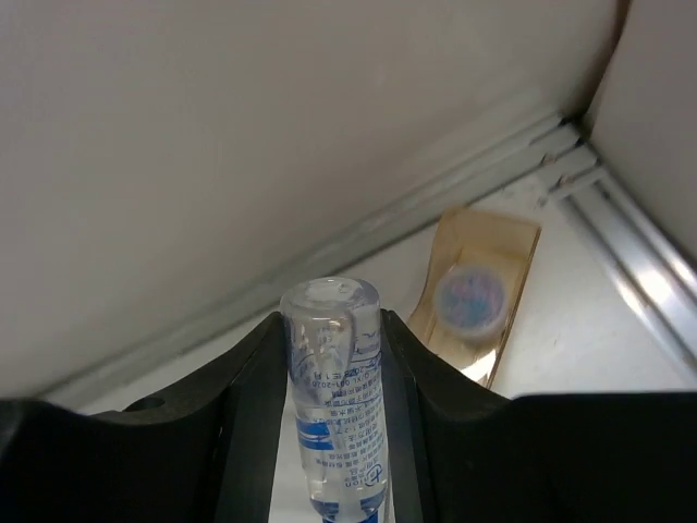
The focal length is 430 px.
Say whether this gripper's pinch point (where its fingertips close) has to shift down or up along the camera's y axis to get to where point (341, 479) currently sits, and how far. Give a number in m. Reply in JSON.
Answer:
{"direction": "down", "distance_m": 0.054}

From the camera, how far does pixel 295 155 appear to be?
1.141 feet

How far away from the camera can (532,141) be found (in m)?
0.453

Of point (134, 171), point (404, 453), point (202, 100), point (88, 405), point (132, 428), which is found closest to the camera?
point (132, 428)

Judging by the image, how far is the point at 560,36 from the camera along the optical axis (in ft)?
1.100

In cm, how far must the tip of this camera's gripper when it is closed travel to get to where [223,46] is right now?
17.7

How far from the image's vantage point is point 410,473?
7.6 cm

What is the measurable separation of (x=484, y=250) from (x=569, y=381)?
136 mm

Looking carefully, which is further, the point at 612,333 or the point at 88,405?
the point at 88,405

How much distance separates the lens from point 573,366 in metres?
0.354

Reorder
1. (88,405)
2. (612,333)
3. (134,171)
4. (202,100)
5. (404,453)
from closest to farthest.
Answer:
1. (404,453)
2. (202,100)
3. (134,171)
4. (612,333)
5. (88,405)

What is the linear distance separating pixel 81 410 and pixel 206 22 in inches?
19.84

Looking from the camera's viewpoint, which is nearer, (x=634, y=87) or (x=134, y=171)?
(x=134, y=171)

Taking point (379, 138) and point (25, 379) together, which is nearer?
point (379, 138)

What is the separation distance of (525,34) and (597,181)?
17.2cm

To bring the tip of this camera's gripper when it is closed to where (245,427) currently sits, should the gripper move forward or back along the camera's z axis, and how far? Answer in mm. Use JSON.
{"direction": "back", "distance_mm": 65}

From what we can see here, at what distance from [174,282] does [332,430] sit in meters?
0.373

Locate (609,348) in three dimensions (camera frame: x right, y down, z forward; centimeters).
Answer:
(21.2, 6.8, 35.0)

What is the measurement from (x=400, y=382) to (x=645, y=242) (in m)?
0.392

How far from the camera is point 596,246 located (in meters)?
0.396

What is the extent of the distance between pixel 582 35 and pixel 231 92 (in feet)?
0.929

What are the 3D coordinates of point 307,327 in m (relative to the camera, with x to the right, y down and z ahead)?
(-0.013, 0.019, 0.131)

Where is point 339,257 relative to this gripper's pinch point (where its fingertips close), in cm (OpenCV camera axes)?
(-0.8, -2.7, 33.4)

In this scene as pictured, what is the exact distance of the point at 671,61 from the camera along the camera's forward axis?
1.006 feet

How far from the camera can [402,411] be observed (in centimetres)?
8.6

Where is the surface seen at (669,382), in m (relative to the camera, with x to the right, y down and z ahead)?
(0.245, 0.091, 0.328)

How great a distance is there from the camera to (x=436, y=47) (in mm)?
299
